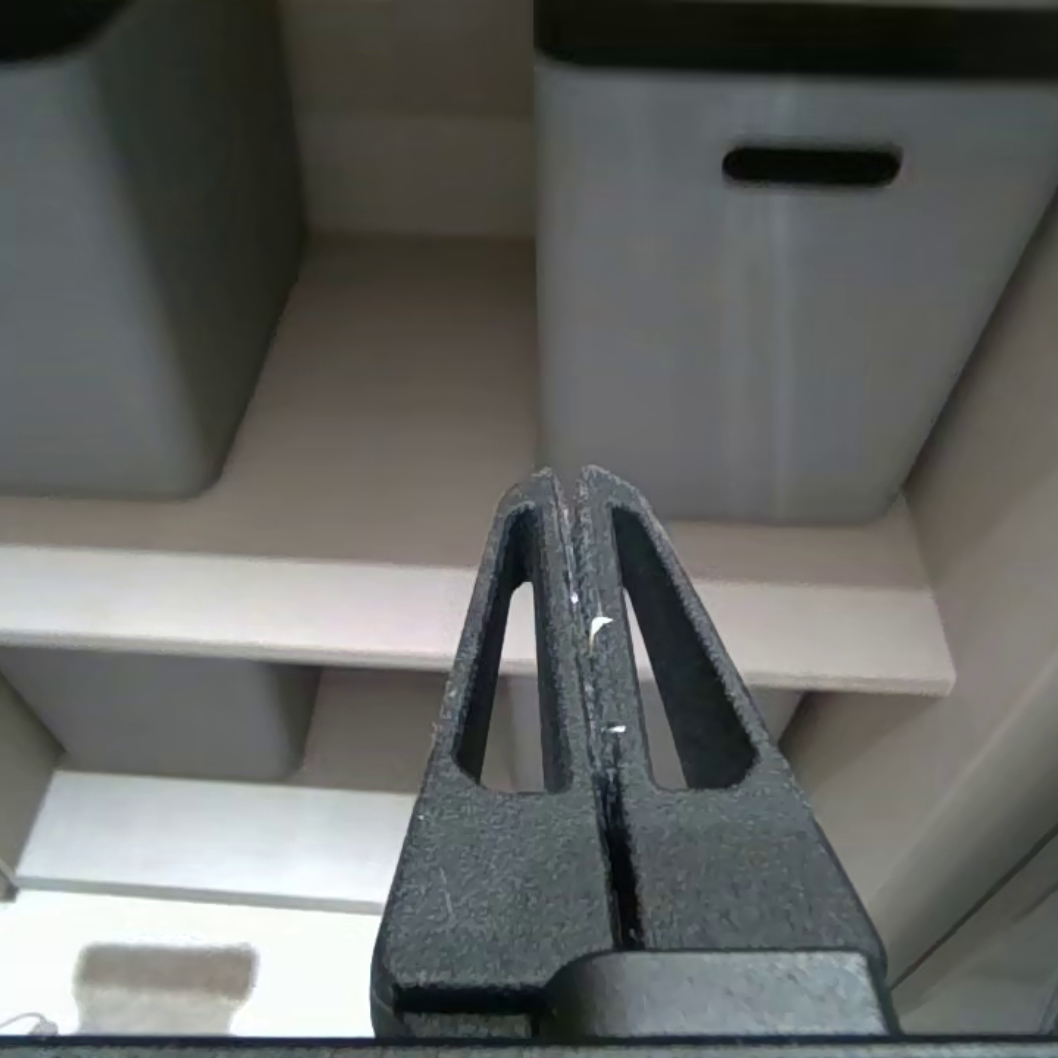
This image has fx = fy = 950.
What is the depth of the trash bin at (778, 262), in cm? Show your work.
True size ≈ 22.9 cm
Edges: (538, 257), (1013, 268)
Size in pixels = √((1013 - 538)² + (268 - 257)²) = 475 px
Depth = focal length × true size / size in pixels = 950 × 22.9 / 475 = 45.8 cm
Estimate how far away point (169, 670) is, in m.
0.772
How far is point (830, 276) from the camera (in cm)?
45.9
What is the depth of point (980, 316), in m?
0.476
